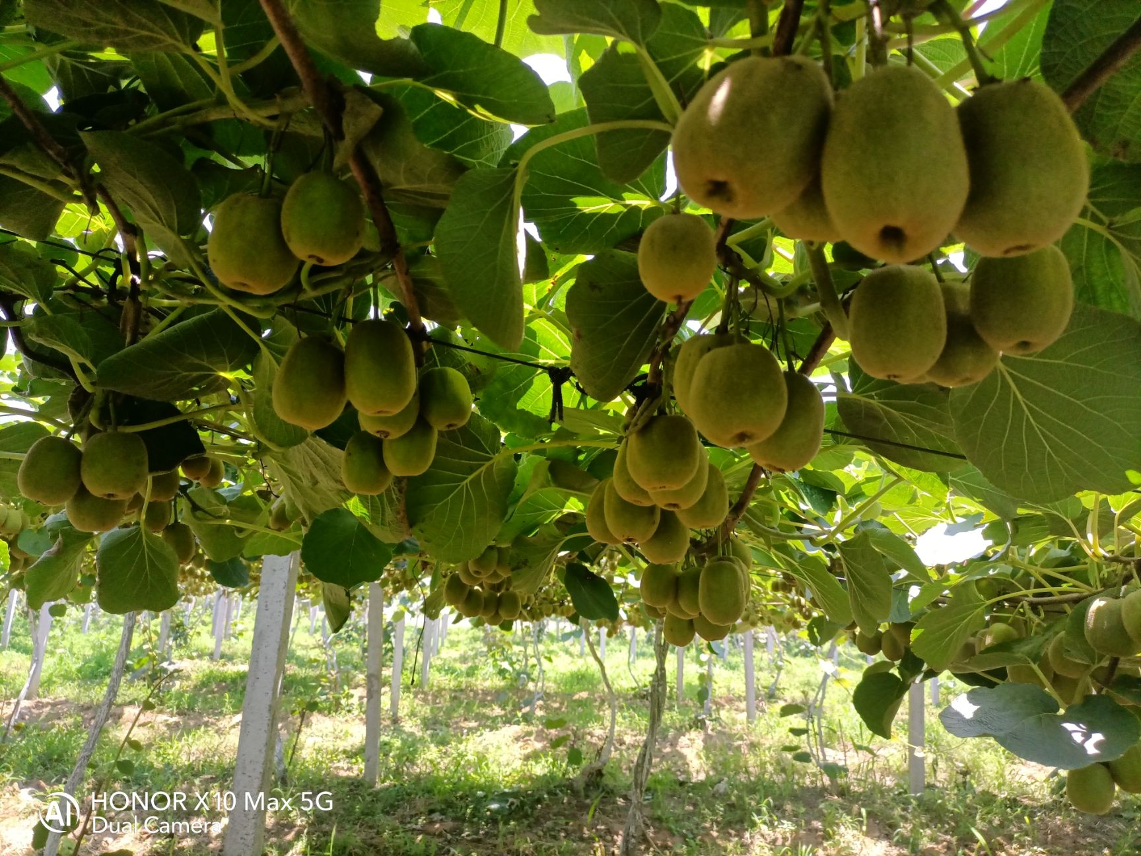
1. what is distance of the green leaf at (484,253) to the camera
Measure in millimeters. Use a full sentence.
The distance from the camera to the green leaf at (484,253) is 510 millimeters.
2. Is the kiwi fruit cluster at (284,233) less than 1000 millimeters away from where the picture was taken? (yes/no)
yes
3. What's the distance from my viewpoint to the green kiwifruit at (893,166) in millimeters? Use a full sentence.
The green kiwifruit at (893,166) appears at a camera distance of 315 millimeters.
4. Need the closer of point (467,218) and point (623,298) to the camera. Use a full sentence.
Depth-wise, of point (467,218) and point (623,298), the nearer is point (467,218).
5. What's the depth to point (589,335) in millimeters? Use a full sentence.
The camera is separated from point (589,335) by 629 millimeters.
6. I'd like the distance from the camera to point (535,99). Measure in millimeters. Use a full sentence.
In this image, the depth of point (535,99) is roughly 537 millimeters.
